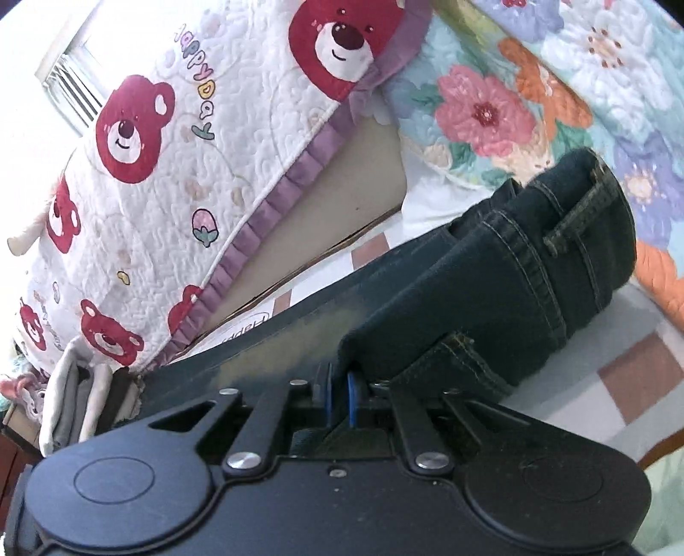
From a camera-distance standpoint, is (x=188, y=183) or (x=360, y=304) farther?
(x=188, y=183)

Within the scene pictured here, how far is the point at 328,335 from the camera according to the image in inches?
16.33

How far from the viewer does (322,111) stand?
0.425 metres

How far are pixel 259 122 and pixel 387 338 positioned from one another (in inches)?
18.39

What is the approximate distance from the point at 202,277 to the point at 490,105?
631 millimetres

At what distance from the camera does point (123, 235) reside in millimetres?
585

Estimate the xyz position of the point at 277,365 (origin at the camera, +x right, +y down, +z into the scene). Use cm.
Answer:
(-8.7, 10.1, 44.6)

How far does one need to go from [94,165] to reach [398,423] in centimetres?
76.8

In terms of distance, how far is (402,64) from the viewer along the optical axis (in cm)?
36.2

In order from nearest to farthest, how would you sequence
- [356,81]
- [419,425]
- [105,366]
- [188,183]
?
[419,425] < [356,81] < [188,183] < [105,366]

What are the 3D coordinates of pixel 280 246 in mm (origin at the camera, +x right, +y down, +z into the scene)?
(-111, -93, 605)

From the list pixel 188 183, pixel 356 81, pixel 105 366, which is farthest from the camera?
pixel 105 366

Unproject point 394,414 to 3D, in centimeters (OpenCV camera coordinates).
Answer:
(1.5, 3.1, 7.8)

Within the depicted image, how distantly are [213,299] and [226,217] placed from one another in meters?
0.204

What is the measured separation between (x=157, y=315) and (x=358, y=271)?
54.4cm

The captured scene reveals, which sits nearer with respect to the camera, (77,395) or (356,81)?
(356,81)

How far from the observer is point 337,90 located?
39.9cm

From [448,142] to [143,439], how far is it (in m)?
0.518

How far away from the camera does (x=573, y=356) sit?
207 millimetres

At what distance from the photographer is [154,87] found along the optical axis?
1.388ft

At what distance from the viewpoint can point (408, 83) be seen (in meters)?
0.391

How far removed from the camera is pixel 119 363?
0.830 meters
